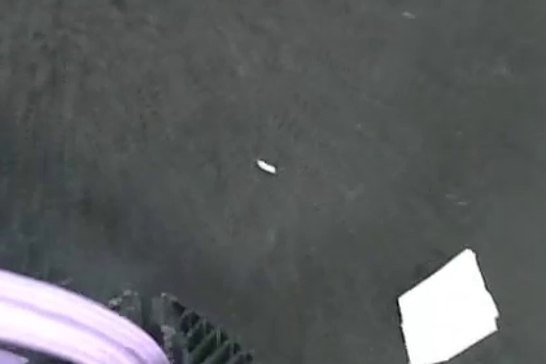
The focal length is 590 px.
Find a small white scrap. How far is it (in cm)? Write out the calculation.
Pixel: (450, 311)
Edges: (403, 337), (485, 287)
Size in pixels = √((485 − 403)² + (337 − 287)²) = 96 px
Physical size ≈ 2.4 cm
Depth = focal length × physical size / size in pixels = 590 × 2.4 / 96 = 14.8 cm
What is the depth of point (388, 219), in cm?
13.5
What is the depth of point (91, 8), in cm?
11.1
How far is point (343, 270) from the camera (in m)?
0.136
